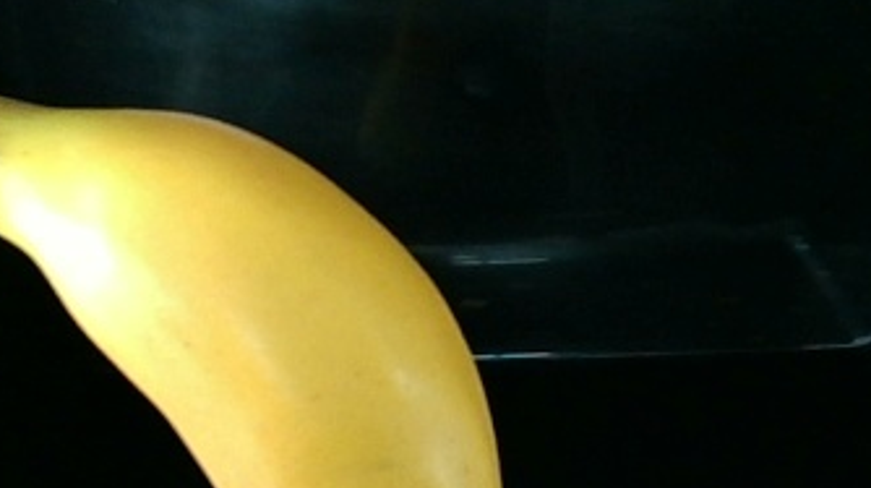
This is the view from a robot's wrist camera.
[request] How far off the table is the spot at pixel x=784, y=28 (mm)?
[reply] Around 0 mm
